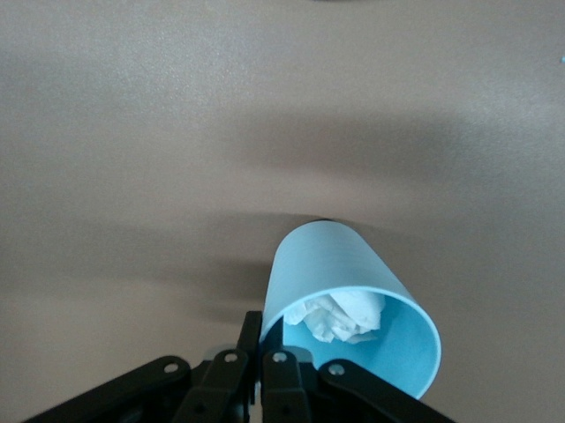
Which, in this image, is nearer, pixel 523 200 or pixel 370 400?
pixel 370 400

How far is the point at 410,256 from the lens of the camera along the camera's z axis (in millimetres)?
212

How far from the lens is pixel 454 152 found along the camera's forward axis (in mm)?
193

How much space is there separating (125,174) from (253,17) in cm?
11.3

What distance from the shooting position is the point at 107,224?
0.209 metres

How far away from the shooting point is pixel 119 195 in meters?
0.203

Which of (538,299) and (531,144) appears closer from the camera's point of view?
(531,144)

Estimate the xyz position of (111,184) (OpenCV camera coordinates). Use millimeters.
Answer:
(-103, -18, 201)

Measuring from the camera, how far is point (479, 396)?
0.243 m

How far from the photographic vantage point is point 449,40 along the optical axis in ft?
0.578

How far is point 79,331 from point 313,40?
0.782 feet

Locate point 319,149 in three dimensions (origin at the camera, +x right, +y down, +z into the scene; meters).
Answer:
(0.019, -0.037, 0.194)

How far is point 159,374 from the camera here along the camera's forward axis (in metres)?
0.106

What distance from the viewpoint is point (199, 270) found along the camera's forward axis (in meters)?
0.217

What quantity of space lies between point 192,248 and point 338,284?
11.7cm

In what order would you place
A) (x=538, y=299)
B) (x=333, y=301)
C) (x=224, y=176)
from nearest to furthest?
1. (x=333, y=301)
2. (x=224, y=176)
3. (x=538, y=299)

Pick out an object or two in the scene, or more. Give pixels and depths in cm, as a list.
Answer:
- cup (340, 264): 14.1 cm

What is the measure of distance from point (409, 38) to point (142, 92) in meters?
0.145
